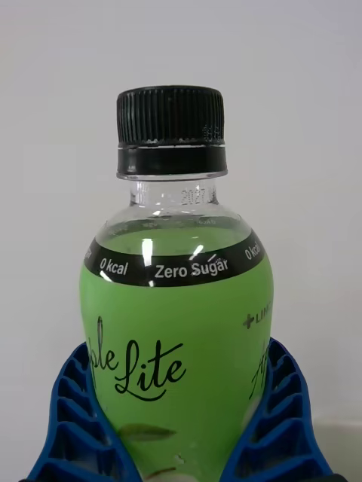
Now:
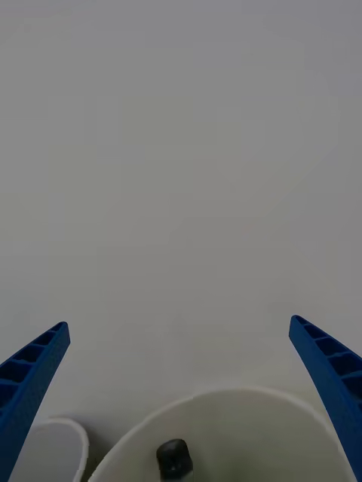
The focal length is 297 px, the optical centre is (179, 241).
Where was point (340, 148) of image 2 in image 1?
out of view
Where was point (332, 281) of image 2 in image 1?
out of view
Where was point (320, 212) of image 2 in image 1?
out of view
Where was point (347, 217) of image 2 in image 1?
out of view
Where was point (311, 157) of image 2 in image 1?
out of view
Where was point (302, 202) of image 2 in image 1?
out of view
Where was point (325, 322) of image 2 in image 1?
out of view
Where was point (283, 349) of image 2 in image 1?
out of view
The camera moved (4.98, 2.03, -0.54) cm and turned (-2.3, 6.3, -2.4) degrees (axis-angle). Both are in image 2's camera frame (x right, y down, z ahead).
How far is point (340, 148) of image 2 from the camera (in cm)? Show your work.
Match in image 1: out of view, so can't triangulate
Depth ≈ 22.0 cm
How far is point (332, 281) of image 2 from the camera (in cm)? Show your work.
Match in image 1: out of view, so can't triangulate
Depth ≈ 23.8 cm
